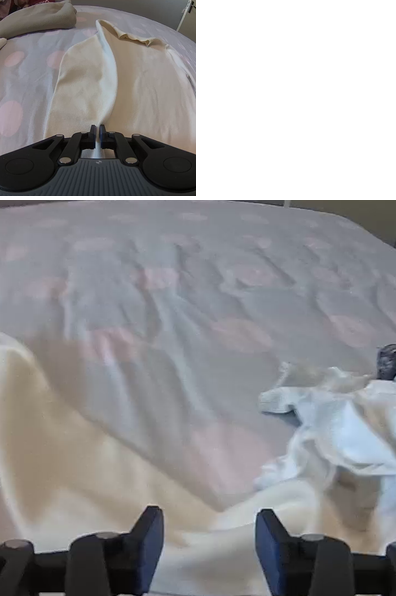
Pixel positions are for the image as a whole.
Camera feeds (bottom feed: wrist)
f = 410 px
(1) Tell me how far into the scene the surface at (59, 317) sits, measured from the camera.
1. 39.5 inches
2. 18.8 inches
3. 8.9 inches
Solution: 2
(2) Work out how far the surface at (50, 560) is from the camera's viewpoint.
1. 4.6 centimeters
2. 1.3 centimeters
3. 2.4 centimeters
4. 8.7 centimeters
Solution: 4
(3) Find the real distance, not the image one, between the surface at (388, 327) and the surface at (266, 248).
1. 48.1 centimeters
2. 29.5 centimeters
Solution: 2
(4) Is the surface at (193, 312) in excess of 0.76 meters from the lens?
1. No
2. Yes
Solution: 1
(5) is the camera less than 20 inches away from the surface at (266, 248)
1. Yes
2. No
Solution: 2
